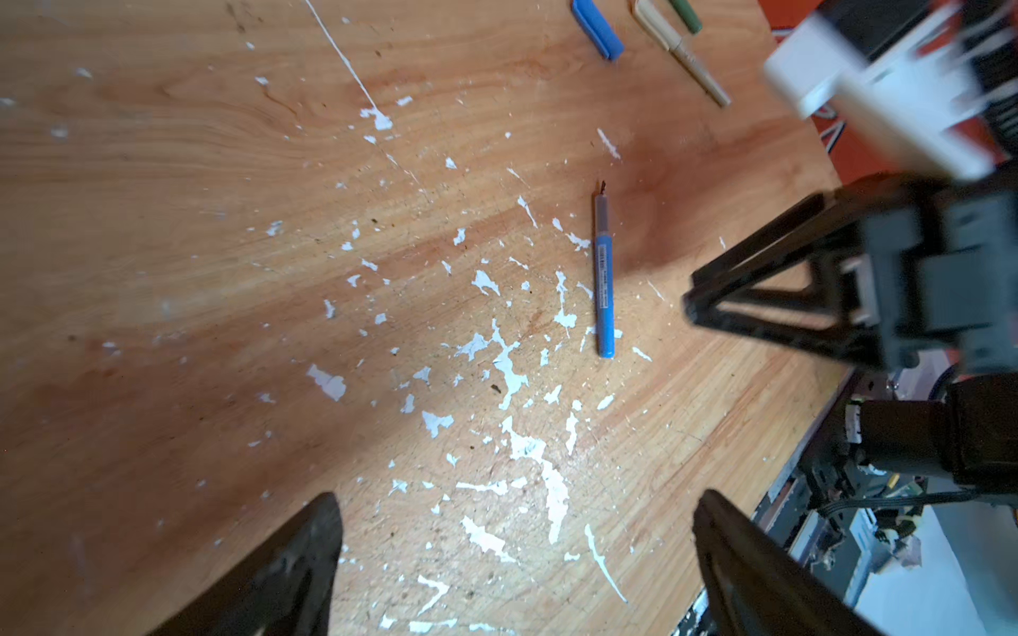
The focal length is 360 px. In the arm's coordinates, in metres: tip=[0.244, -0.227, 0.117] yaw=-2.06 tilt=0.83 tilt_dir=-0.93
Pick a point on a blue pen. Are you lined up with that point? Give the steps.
Blue pen: pixel (602, 237)
Going straight down, the gripper lands at: (426, 462)
Gap right in the picture ≈ 0.114 m
Gap up in the picture ≈ 0.135 m
Picture right, in the arm's axes = (cos(yaw), sin(yaw)) = (cos(-2.06), sin(-2.06)) = (-0.470, -0.883)
Picture up, in the arm's axes = (-sin(yaw), cos(yaw)) = (0.883, -0.470)
Move = gap right · picture right + gap up · picture up = 0.114 · (-0.470, -0.883) + 0.135 · (0.883, -0.470) = (0.066, -0.164) m
New position = tip + move = (0.244, -0.227) + (0.066, -0.164) = (0.310, -0.391) m
Distance to move = √(0.066² + (-0.164)²) = 0.177 m
Lined up (within 0.02 m)? 0.177 ≥ 0.02, so no
